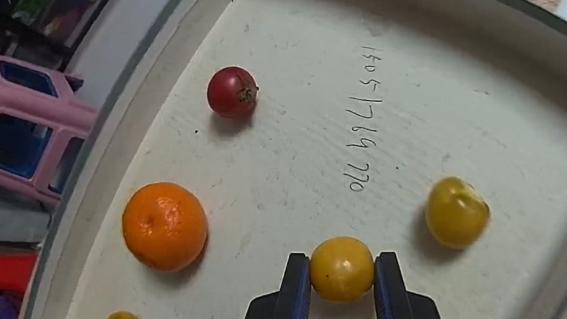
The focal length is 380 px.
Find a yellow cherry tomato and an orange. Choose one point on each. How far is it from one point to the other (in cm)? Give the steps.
Yellow cherry tomato: at (457, 215), depth ≈ 11.8 cm
Orange: at (164, 223), depth ≈ 14.2 cm
Difference in the image plane ≈ 10.9 cm
Depth difference = 14.2 - 11.8 = 2.4 cm
Distance = √(difference in the image plane² + depth difference²) = √(10.9² + 2.4²) = 11.2 cm
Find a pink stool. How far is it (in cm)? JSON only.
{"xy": [36, 156], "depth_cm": 94.7}
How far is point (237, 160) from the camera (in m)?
0.17
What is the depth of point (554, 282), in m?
0.11
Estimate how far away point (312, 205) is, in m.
0.15
